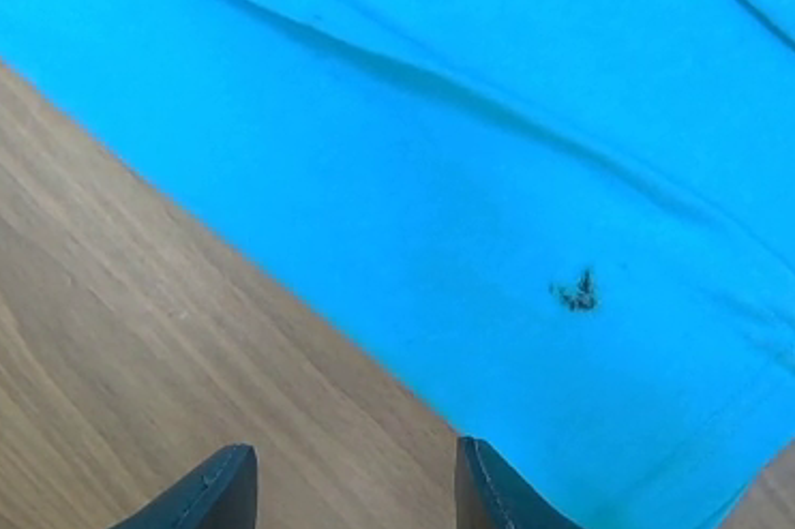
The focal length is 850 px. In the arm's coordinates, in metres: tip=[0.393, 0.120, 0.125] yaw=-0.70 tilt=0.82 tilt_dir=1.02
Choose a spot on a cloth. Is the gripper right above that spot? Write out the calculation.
Cloth: at (425, 67)
Where the gripper would land: (419, 398)
Error right in the image ≈ 0.003 m
Error up in the image ≈ 0.091 m
Image right, in the arm's axes = (cos(yaw), sin(yaw)) = (cos(-0.70), sin(-0.70)) = (0.765, -0.644)
Image up, in the arm's axes = (-sin(yaw), cos(yaw)) = (0.644, 0.765)
Move = error right · image right + error up · image up = 0.003 · (0.765, -0.644) + 0.091 · (0.644, 0.765) = (0.061, 0.068) m
New position = tip + move = (0.393, 0.120) + (0.061, 0.068) = (0.454, 0.188) m
Length of the move = √(0.061² + 0.068²) = 0.091 m
Lined up (within 0.02 m)? 0.091 ≥ 0.02, so no
